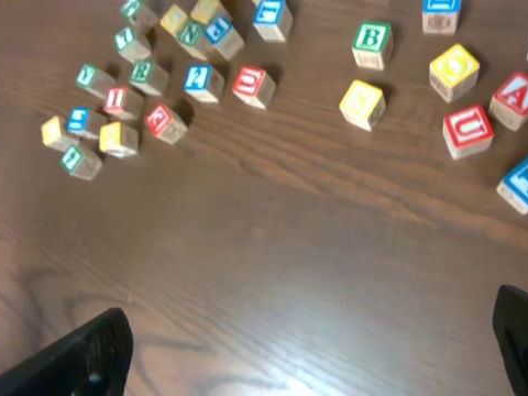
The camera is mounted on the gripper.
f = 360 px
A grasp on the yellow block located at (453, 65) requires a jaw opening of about 3 centimetres.
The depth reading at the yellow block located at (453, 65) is 30 centimetres.
